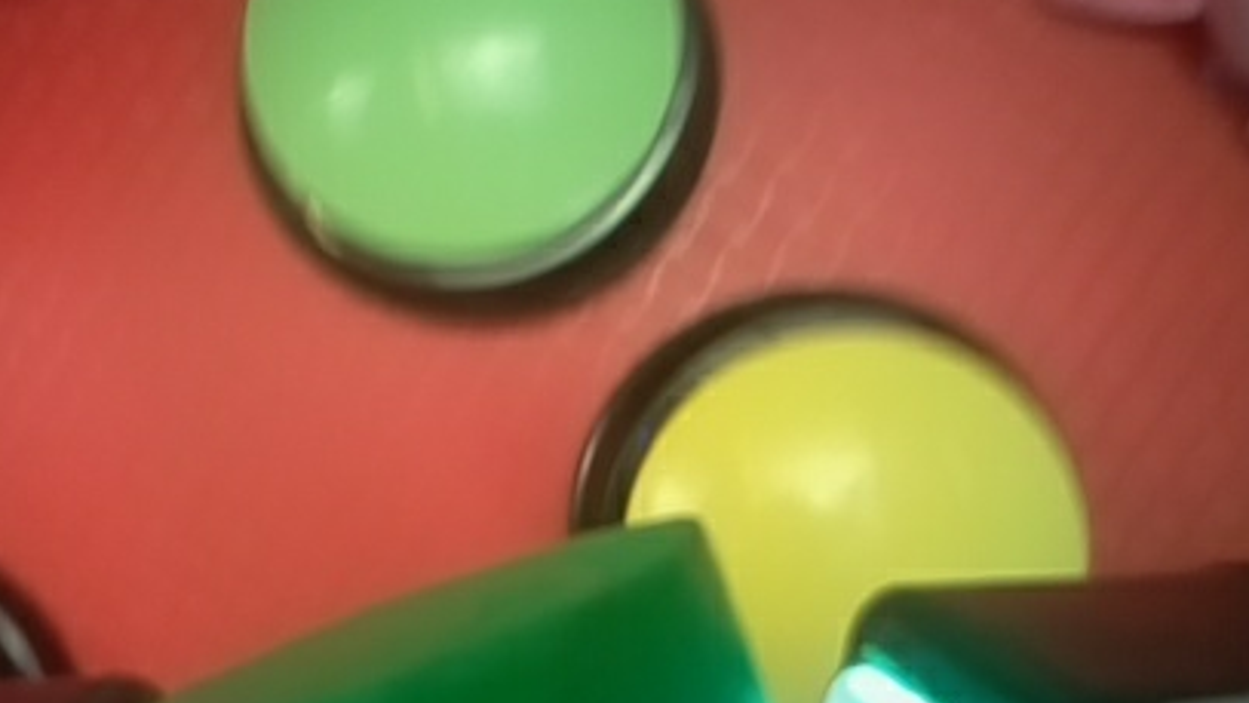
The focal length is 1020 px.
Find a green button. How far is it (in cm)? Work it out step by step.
Position in the image: (467, 19)
Edge pixels: (243, 56), (688, 56)
Size in the image = 688 - 243 = 445 px
Actual size ≈ 7.2 cm
Depth = focal length × actual size / size in the image = 1020 × 7.2 / 445 = 16.5 cm
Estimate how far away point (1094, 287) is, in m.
0.18
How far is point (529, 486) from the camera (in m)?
0.19
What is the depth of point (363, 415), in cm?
19.6
